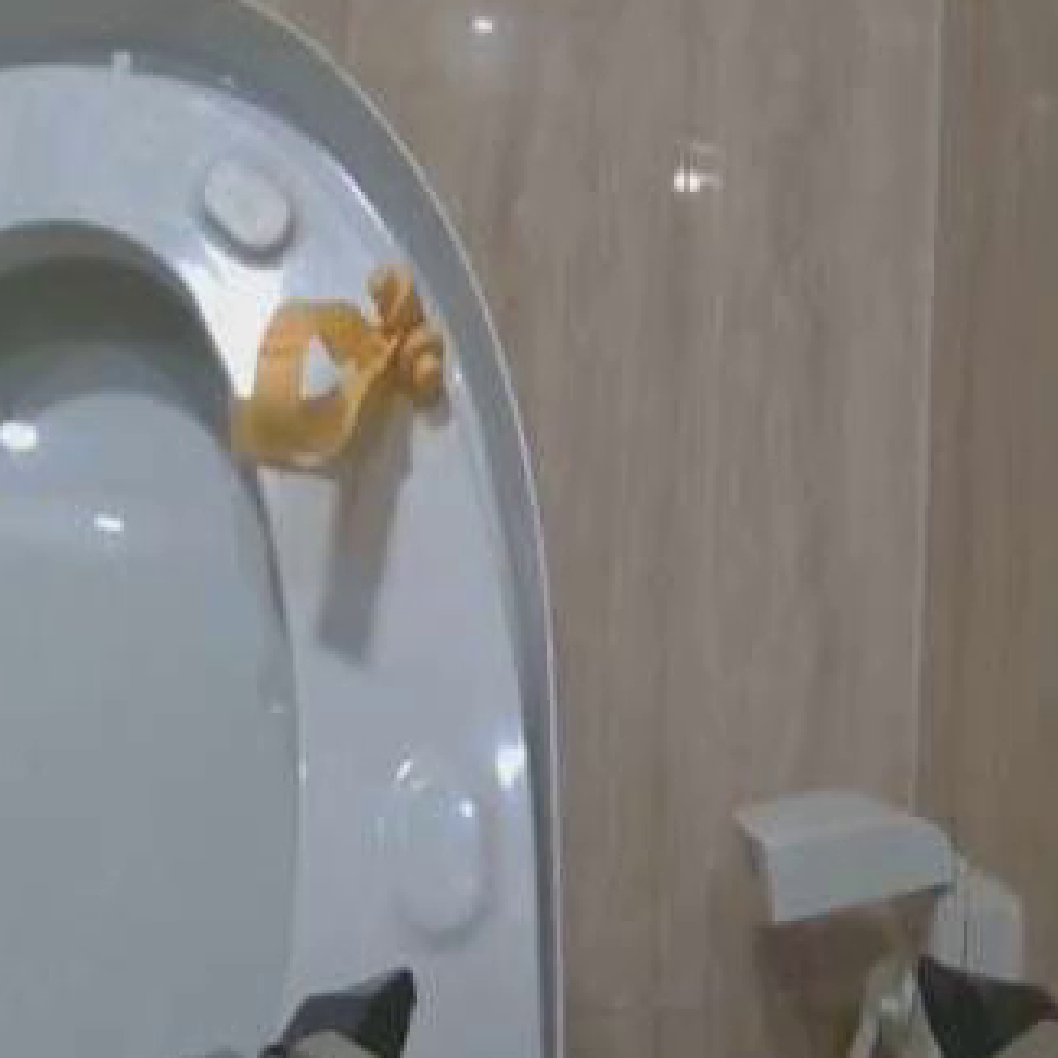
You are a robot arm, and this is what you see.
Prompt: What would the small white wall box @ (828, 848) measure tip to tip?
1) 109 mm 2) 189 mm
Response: 1

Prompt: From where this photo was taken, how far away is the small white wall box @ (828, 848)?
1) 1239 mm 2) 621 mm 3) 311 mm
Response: 2

